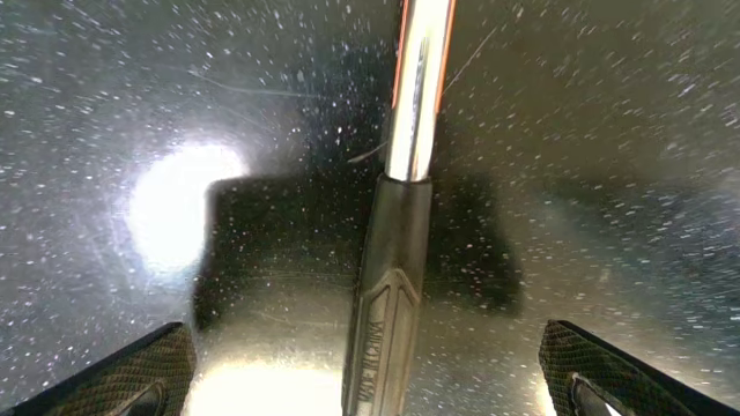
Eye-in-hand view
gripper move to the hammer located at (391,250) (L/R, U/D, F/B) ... Right by 5 mm, up by 25 mm, back by 1 mm.
